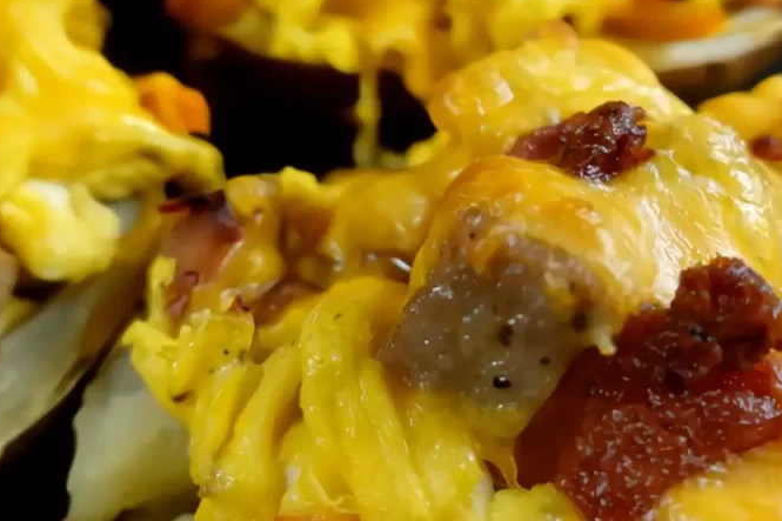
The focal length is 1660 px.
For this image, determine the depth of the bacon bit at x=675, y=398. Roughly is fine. 11cm from the camera.
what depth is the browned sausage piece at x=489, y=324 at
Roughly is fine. It's about 11cm away.
